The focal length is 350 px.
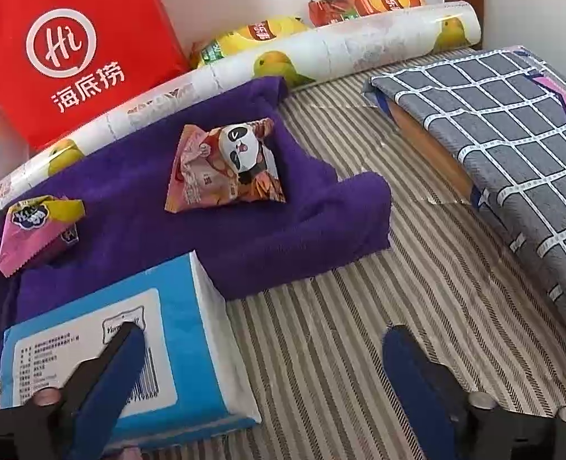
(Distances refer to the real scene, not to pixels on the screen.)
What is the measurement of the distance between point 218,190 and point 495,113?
24.6 cm

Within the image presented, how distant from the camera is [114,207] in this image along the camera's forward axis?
1.020ft

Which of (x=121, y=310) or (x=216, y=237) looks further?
(x=216, y=237)

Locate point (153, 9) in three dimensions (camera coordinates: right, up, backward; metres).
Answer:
(-0.133, 0.235, -0.292)

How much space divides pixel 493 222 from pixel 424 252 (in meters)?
0.058

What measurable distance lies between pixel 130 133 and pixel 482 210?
1.097 feet

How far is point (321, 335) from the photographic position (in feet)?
0.649

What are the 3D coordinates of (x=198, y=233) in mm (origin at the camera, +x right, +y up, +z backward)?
(-65, -3, -263)

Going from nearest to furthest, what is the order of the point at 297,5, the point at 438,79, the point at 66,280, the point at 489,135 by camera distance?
the point at 489,135 < the point at 66,280 < the point at 438,79 < the point at 297,5

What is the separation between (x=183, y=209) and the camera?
261 millimetres

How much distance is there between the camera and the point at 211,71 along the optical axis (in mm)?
327

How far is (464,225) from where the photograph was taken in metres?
0.222

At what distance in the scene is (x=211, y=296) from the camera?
0.587 ft

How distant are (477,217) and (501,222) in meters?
0.023

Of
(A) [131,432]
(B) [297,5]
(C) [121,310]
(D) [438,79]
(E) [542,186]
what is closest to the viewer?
(A) [131,432]

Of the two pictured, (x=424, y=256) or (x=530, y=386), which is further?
(x=424, y=256)

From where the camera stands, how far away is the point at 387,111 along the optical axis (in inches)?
11.99

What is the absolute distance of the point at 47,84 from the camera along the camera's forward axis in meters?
0.302

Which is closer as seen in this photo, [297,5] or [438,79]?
[438,79]

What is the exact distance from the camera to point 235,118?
0.326m

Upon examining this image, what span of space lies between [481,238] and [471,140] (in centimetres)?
7.0

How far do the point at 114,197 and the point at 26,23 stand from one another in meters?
0.227

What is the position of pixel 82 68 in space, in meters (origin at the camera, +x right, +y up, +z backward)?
(-0.221, 0.182, -0.307)
